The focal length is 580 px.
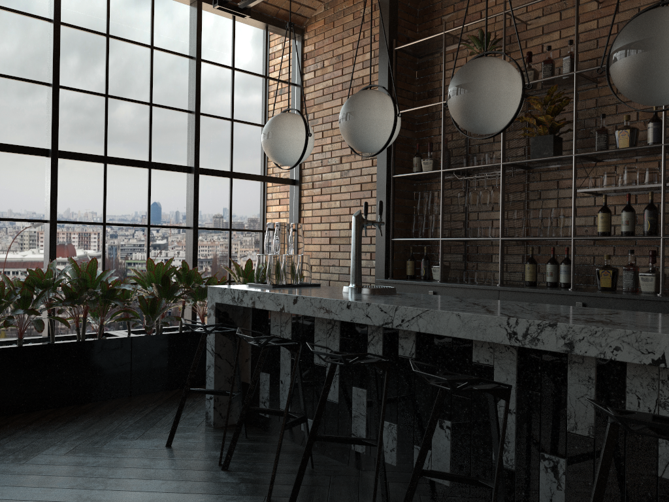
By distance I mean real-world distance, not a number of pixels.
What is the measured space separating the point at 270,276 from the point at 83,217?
2.00 m

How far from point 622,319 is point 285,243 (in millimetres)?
2132

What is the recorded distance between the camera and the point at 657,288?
3682mm

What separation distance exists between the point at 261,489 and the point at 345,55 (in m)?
4.24

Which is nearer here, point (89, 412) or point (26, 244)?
point (89, 412)

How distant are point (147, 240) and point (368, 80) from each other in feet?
8.19

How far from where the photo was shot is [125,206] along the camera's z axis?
4973mm

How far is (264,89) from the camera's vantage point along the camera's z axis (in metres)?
5.93

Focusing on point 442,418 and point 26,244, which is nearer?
point 442,418

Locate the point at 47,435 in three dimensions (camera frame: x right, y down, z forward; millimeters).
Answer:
(-1729, 1107, 3488)

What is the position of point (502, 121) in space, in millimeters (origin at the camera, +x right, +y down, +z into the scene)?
(736, -564, 2535)

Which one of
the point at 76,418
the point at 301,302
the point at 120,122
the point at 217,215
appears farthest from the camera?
the point at 217,215

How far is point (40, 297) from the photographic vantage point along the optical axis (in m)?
4.04

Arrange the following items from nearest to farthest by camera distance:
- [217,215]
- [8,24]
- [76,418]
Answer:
[76,418] < [8,24] < [217,215]

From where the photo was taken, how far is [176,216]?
5.29m

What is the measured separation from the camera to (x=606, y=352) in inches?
73.3

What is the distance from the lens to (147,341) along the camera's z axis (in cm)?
451

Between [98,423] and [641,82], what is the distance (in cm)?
354

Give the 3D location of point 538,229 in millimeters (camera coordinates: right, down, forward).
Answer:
(1541, -161, 4386)

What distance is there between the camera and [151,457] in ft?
10.3

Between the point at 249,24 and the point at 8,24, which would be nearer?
the point at 8,24

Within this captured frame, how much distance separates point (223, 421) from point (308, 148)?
6.00 ft

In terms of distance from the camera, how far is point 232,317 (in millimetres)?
3762
